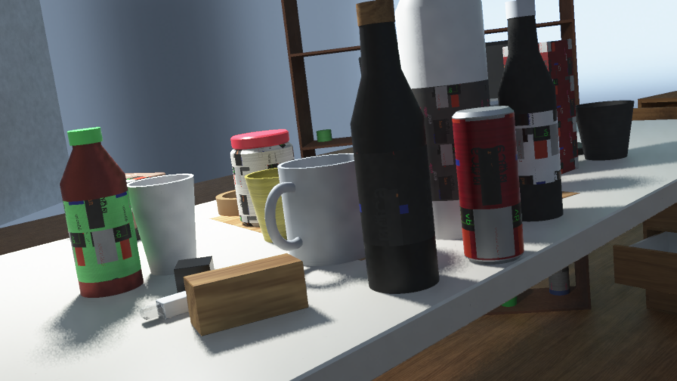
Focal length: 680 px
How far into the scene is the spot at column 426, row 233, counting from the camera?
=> 54.8 centimeters
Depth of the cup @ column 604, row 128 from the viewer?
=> 103.0 centimeters
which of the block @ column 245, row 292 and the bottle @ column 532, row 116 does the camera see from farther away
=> the bottle
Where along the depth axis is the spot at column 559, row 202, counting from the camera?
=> 73.0 centimeters
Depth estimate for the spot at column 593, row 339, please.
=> 186.0 centimeters
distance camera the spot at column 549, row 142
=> 71.3 centimeters
